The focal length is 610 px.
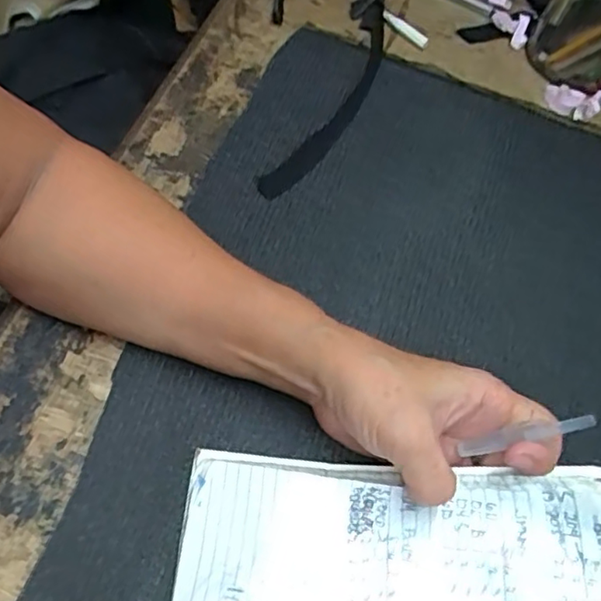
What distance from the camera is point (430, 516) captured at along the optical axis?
0.942ft

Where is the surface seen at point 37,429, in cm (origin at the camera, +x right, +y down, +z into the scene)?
(-13.8, 6.8, 30.2)

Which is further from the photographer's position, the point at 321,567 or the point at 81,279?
the point at 81,279

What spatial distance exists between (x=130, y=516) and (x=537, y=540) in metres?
0.187

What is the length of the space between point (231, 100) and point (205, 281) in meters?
0.206

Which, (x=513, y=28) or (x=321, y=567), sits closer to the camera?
(x=321, y=567)

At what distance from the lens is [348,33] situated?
52.0 cm

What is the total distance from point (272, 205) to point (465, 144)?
154mm

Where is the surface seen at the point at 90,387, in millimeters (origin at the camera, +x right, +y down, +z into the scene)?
(-115, 48, 319)

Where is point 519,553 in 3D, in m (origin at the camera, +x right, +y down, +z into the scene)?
(0.095, 0.111, 0.270)

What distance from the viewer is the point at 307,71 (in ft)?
1.559

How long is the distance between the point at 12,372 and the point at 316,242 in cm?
20.2

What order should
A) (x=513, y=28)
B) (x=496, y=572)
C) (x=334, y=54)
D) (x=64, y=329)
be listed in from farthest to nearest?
(x=513, y=28) → (x=334, y=54) → (x=64, y=329) → (x=496, y=572)

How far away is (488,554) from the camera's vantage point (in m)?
0.272

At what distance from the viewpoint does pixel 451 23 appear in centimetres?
54.6

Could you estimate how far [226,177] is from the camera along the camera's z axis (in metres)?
0.415

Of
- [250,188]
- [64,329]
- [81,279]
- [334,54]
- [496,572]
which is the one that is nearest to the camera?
[496,572]

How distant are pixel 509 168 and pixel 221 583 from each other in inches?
13.54

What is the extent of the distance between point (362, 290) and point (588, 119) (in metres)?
0.252

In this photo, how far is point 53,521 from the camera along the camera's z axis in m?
0.280

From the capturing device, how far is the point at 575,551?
0.868 feet

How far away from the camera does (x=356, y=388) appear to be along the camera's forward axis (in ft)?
0.903

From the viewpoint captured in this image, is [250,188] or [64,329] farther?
[250,188]
